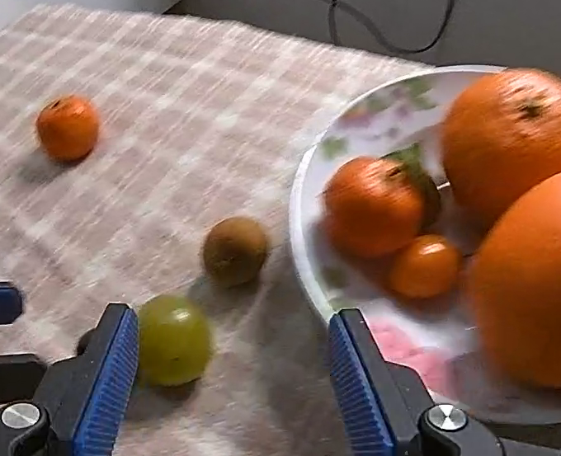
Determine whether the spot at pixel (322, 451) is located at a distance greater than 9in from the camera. nope
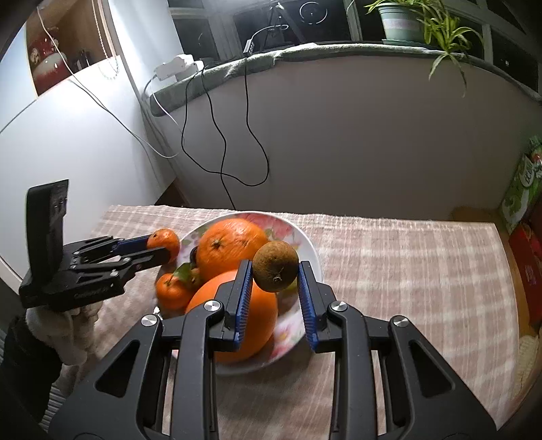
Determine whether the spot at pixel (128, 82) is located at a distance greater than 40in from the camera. nope
